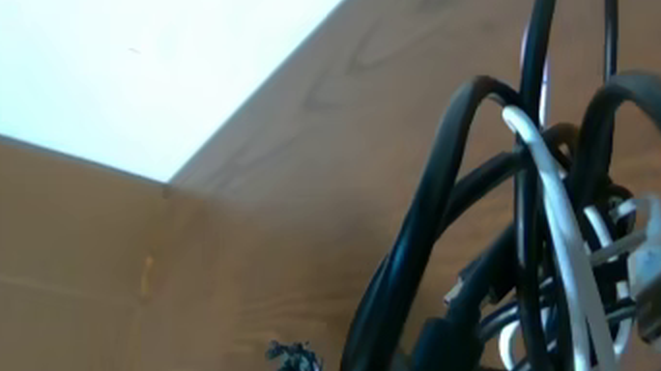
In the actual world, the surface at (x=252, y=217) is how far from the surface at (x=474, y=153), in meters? Around 0.358 meters, point to point.
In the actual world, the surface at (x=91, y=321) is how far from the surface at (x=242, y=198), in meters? Around 0.389 meters, point to point.
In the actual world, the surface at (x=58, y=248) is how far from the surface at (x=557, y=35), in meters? Around 0.845 meters, point to point.
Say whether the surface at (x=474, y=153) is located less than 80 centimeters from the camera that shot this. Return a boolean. True
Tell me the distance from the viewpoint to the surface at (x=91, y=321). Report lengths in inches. The depth is 38.1 inches.
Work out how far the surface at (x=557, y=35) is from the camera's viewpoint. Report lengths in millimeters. Around 377 millimeters.
